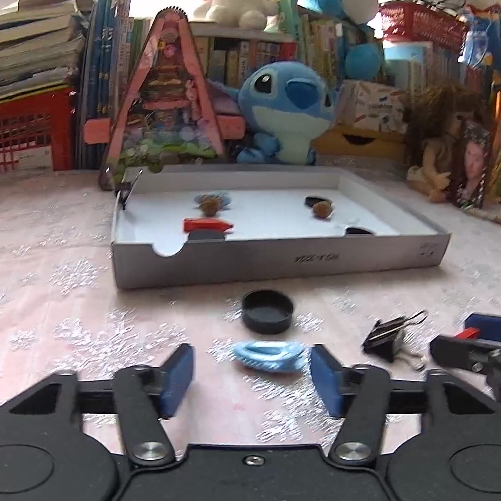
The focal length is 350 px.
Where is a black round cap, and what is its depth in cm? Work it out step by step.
Location: (268, 311)
Endpoints: (241, 310), (292, 313)
Size in the image = √((292 − 241)² + (313 − 310)²) = 51 px
Actual size ≈ 3.3 cm
Depth = focal length × actual size ÷ size in the image = 350 × 3.3 ÷ 51 = 22.6 cm
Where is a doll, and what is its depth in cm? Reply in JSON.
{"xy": [439, 113], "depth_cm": 51.1}
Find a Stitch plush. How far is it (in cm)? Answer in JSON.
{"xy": [285, 103], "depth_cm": 43.4}
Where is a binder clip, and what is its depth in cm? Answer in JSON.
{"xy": [385, 340], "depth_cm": 19.0}
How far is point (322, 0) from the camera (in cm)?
49.2
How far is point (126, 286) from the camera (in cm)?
22.9
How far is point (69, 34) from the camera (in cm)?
36.3
